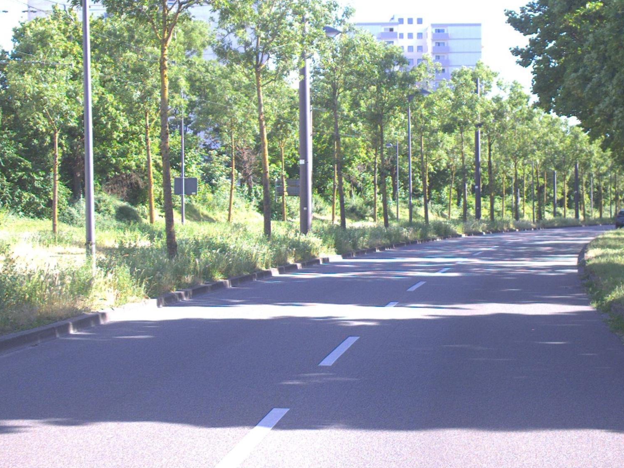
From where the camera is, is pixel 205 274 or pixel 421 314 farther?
pixel 205 274

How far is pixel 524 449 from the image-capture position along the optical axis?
925cm

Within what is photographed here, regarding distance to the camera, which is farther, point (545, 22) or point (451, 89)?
point (451, 89)

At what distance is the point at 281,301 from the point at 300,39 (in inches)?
575

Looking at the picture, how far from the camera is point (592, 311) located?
2079cm

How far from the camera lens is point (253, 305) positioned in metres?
21.0

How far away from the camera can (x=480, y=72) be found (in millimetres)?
74578

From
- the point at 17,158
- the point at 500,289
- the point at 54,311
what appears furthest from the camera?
the point at 17,158

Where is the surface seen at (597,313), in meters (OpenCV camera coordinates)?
(4.13, 1.14, 20.62)

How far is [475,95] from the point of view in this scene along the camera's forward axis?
243 feet

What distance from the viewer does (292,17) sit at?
35.0 m

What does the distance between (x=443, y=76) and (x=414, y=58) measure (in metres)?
11.0

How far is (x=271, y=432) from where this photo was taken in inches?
378

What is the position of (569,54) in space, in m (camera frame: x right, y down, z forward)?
(8.22, -5.70, 45.47)

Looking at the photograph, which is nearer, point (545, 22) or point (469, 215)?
point (545, 22)

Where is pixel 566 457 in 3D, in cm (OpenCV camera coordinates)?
(159, 139, 894)

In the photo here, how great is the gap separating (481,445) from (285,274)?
20.7 meters

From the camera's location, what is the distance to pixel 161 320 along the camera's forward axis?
18.3m

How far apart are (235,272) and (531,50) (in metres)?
24.4

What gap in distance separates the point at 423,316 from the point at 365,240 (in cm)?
2292

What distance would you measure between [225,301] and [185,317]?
9.01 feet

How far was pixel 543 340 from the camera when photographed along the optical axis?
16.9 metres

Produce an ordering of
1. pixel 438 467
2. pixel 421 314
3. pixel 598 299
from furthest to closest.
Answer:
1. pixel 598 299
2. pixel 421 314
3. pixel 438 467
